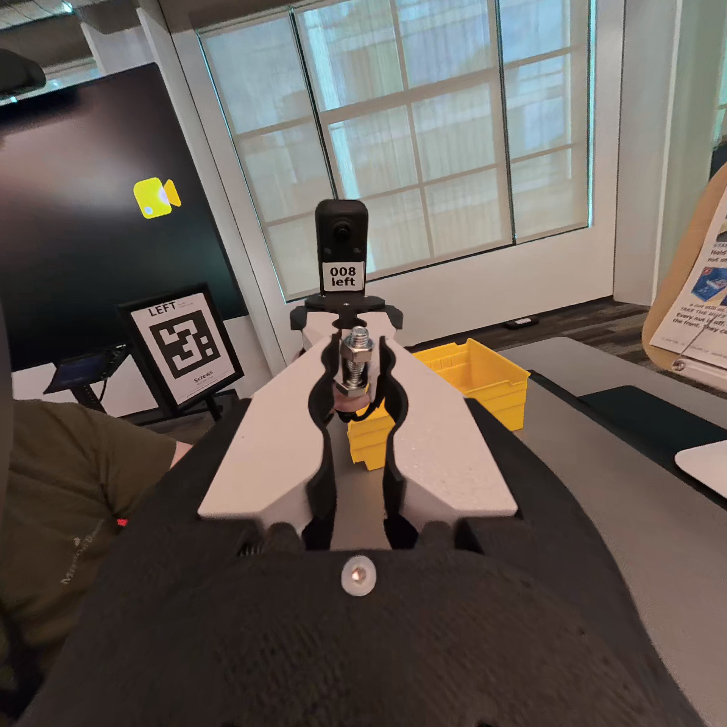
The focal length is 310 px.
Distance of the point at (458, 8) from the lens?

Its depth is about 2.33 meters.

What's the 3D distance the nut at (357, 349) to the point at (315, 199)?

Somewhere around 2.96 meters.

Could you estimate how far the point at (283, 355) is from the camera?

3.04 meters from the camera.

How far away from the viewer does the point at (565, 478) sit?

I'd estimate 0.39 meters.

